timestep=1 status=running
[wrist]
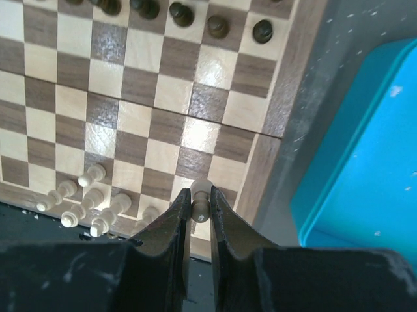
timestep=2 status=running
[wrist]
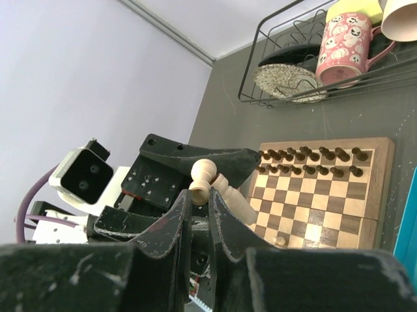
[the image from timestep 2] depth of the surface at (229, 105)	86.4 cm
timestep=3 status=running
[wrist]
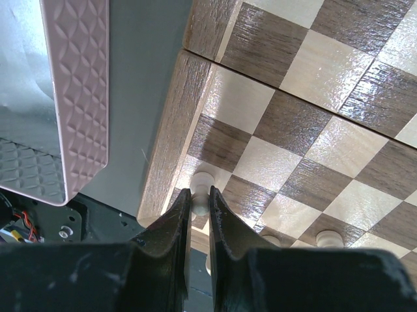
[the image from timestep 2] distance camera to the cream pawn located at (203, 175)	16.2 cm
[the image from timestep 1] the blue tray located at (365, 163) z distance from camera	23.7 cm
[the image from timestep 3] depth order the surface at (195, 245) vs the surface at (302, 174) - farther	The surface at (195, 245)
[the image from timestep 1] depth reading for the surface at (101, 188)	25.9 cm
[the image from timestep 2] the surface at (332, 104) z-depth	56.0 cm
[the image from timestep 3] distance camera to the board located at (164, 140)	15.5 cm
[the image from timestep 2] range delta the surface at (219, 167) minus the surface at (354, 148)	-22.9 cm
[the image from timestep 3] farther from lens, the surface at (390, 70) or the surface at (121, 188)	The surface at (121, 188)
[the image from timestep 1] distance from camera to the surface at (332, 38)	20.9 cm
